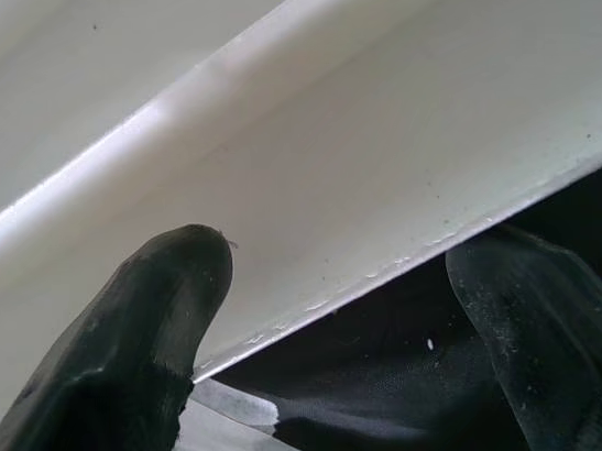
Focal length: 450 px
lens-to-spot at pixel (116, 334) distance = 61 mm
the spot at pixel (580, 350) to the spot at pixel (578, 320) dist = 4 mm
the spot at pixel (511, 394) distance to camera = 82 mm
the spot at pixel (584, 393) z distance from camera = 61 mm
the spot at pixel (156, 367) z-depth = 64 mm
